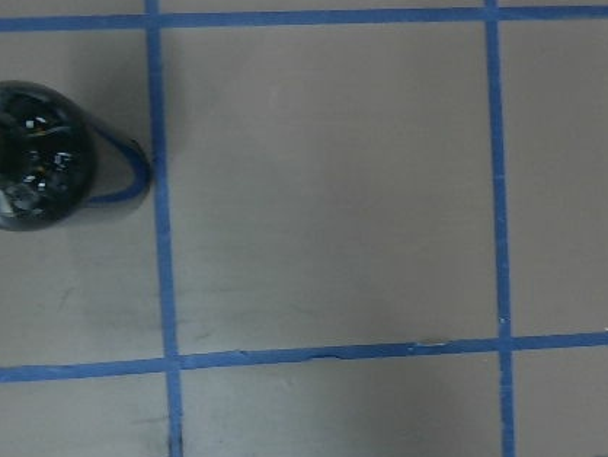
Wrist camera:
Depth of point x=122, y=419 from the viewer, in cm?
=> 47.9 cm.
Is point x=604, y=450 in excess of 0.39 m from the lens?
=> Yes.
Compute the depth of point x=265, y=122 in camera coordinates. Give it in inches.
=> 18.8 in.
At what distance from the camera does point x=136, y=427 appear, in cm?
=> 47.9 cm.
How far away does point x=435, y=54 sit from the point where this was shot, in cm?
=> 47.9 cm.
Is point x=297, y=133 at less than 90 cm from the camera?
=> Yes.
